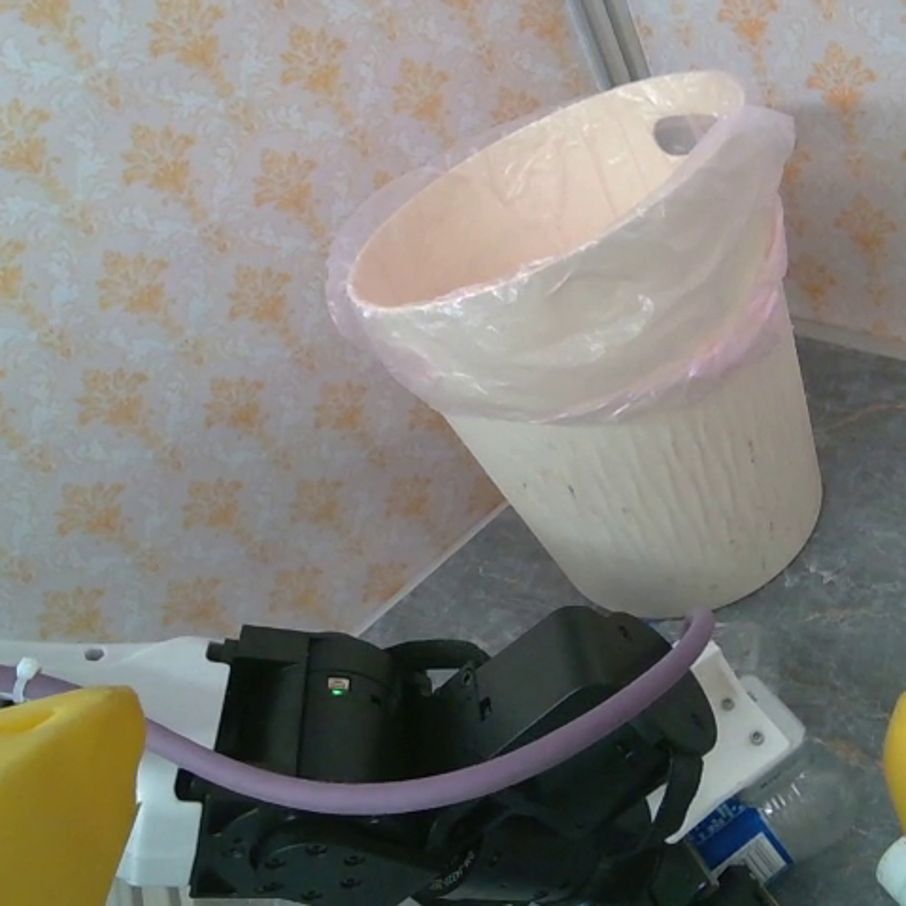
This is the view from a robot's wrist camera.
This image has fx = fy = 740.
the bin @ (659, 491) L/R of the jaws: right
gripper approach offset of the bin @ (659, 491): 0.319 metres
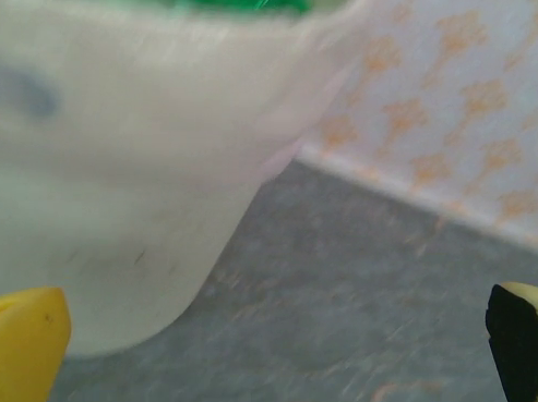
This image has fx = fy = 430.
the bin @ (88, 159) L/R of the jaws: left
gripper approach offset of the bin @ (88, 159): 0.074 metres
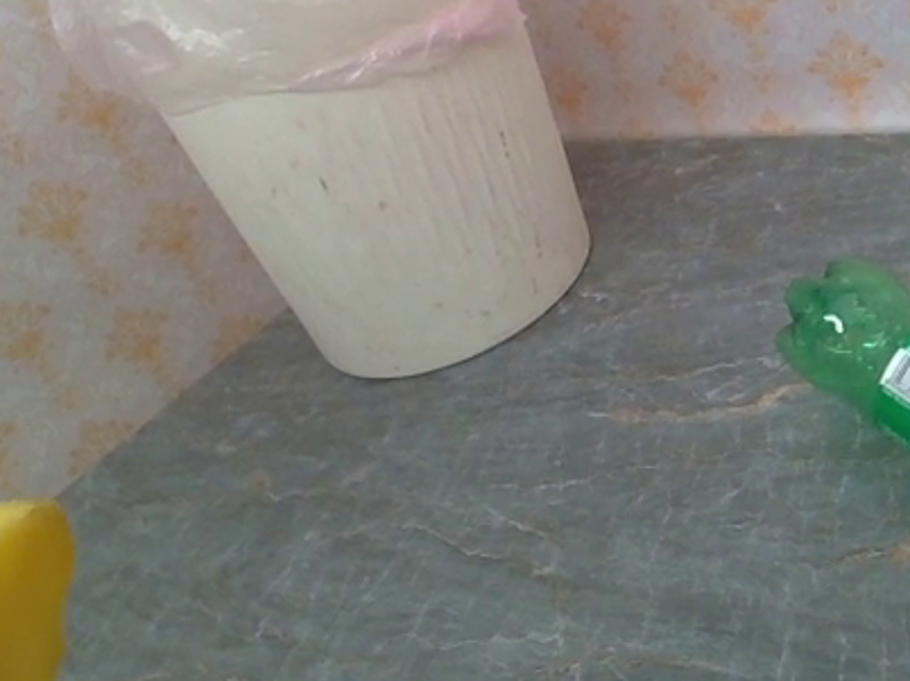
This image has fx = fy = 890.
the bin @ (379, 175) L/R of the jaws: left
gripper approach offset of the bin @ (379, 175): 0.401 metres
